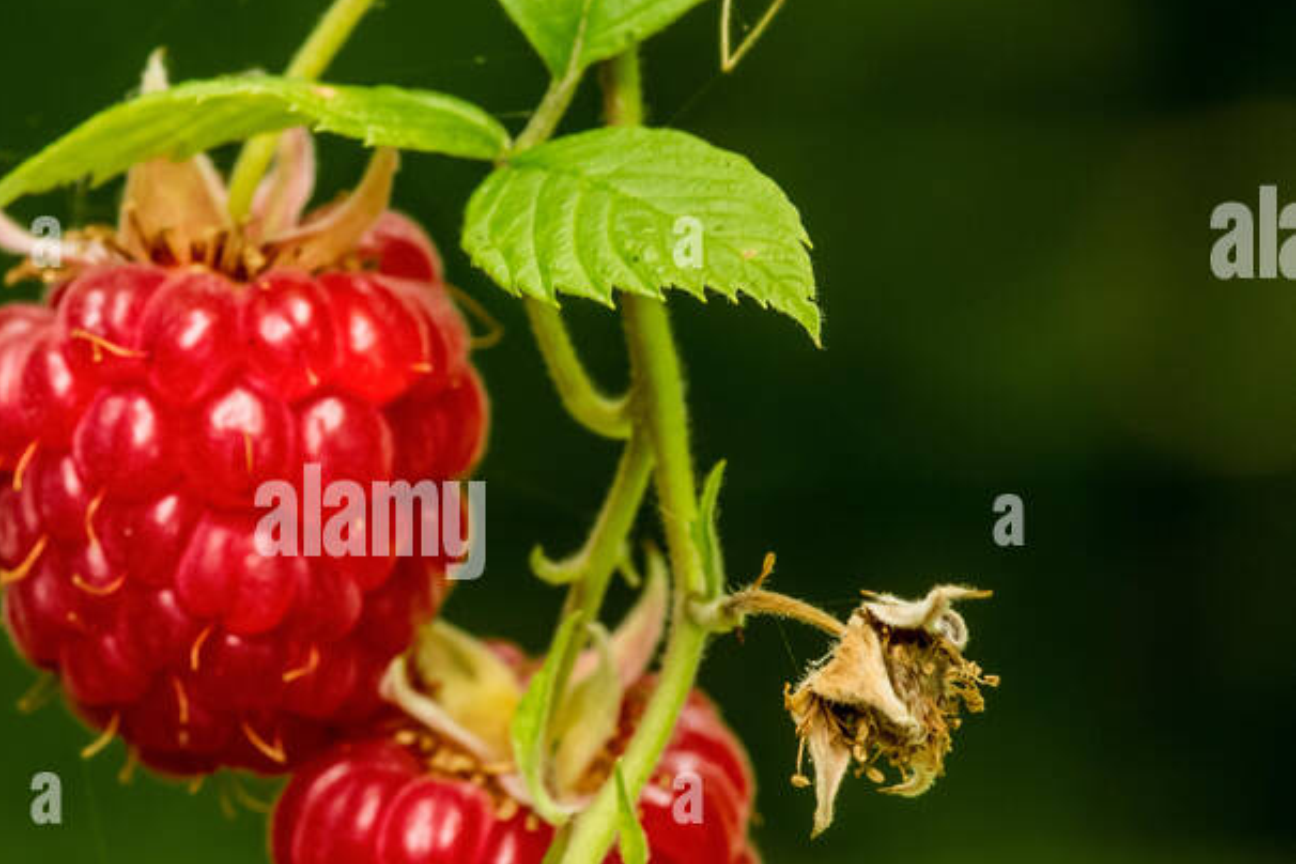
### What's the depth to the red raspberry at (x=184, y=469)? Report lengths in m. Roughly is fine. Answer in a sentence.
I'd estimate 0.17 meters.

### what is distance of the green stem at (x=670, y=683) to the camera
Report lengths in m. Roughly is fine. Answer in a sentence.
It's 0.15 meters away.

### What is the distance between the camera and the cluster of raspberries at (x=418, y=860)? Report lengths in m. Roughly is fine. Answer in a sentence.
It's roughly 0.17 meters from the lens.

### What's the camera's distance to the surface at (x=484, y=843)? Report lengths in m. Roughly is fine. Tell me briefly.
0.17 meters, roughly.

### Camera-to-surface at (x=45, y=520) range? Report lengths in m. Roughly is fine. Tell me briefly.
Depth: 0.17 meters.

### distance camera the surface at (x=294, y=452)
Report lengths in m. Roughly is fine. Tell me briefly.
Roughly 0.17 meters from the viewpoint.

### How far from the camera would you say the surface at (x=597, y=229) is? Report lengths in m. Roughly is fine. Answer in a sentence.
It's roughly 0.15 meters from the lens.

